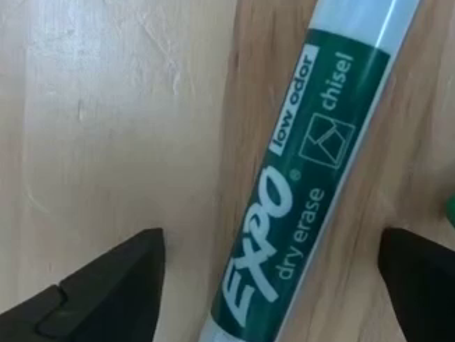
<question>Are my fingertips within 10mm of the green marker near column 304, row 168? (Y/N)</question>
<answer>N.</answer>
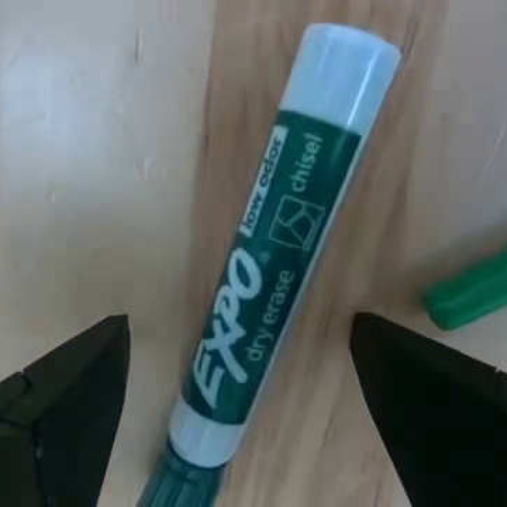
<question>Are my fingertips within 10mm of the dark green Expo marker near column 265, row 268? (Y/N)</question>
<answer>N.</answer>
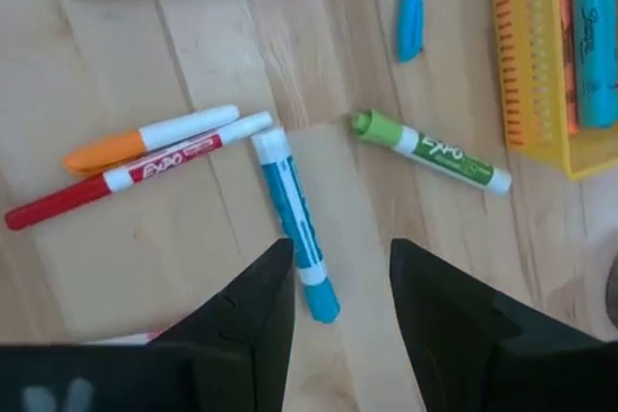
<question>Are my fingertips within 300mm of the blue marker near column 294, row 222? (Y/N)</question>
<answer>Y.</answer>
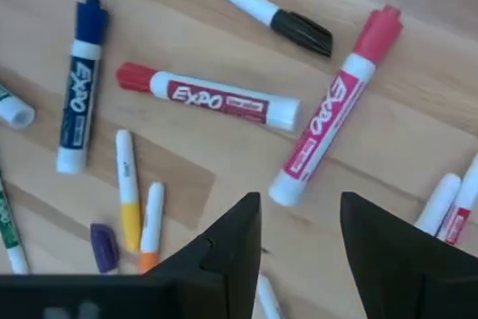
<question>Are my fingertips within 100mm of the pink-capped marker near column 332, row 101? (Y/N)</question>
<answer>Y.</answer>
